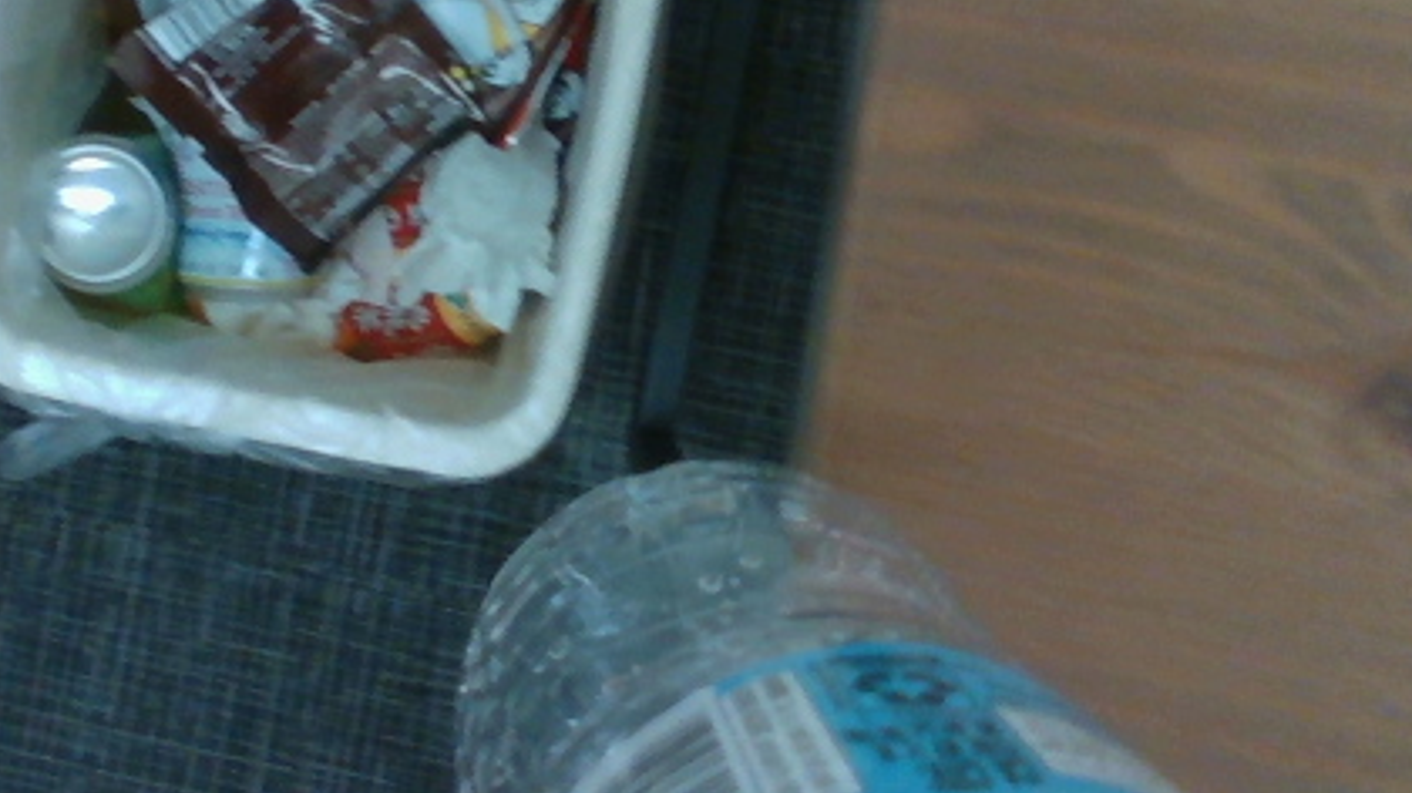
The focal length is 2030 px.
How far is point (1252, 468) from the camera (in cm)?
29.8
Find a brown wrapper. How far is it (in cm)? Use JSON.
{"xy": [304, 65], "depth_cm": 71.2}
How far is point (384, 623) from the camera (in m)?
1.03
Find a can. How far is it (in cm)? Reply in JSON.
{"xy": [102, 216], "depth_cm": 70.4}
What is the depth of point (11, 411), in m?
1.05
